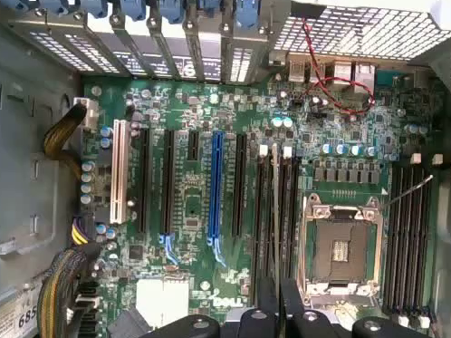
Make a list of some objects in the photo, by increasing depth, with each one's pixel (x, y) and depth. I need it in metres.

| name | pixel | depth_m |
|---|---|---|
| black yellow cable bundle | [54, 140] | 0.236 |
| white expansion slot | [121, 129] | 0.291 |
| red wire | [321, 82] | 0.294 |
| black memory slot | [141, 205] | 0.300 |
| black memory slot | [168, 153] | 0.301 |
| black memory slot | [193, 145] | 0.303 |
| blue expansion slot | [217, 138] | 0.304 |
| black memory slot | [241, 147] | 0.305 |
| black memory slot | [261, 164] | 0.312 |
| black memory slot | [292, 219] | 0.319 |
| black memory slot | [427, 190] | 0.329 |

